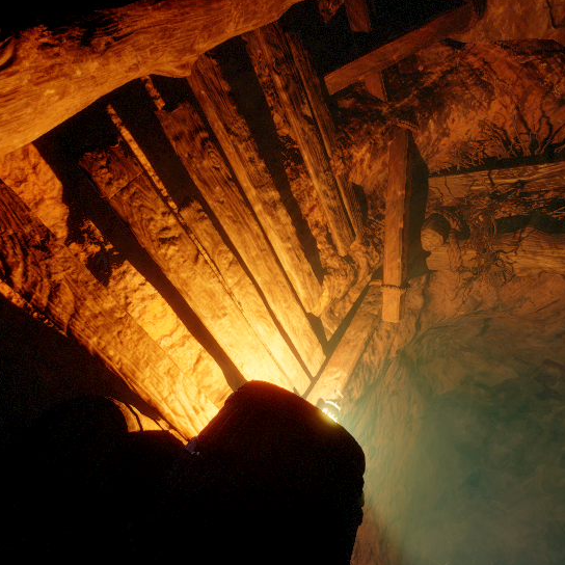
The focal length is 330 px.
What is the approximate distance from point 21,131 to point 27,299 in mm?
644

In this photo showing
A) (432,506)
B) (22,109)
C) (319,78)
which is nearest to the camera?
(22,109)

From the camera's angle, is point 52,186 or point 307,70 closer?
point 52,186

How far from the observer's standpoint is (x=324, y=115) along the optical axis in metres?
2.75

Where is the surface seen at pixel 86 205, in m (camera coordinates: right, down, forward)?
(-1.17, -0.46, 1.94)

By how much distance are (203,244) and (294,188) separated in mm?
1094

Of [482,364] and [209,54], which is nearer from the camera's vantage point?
[209,54]

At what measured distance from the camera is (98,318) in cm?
151

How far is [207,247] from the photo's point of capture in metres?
1.99

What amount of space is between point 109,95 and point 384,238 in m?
2.49

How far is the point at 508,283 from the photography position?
4.21 m

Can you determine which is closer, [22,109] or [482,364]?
[22,109]

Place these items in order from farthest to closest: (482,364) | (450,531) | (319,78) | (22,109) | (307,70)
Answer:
(450,531), (482,364), (319,78), (307,70), (22,109)

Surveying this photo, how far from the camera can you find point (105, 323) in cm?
154

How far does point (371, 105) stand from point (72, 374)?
10.4 feet

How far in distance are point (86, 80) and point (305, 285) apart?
1.96 meters

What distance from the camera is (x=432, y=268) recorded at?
12.6 ft

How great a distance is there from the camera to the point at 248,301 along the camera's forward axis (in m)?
2.28

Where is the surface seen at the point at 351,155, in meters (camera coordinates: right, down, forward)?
(0.62, -1.14, 2.98)

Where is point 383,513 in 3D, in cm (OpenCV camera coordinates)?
(147, 338, 497)

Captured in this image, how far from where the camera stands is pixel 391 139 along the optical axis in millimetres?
3109

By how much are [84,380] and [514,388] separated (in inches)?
255

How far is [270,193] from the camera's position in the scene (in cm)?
232
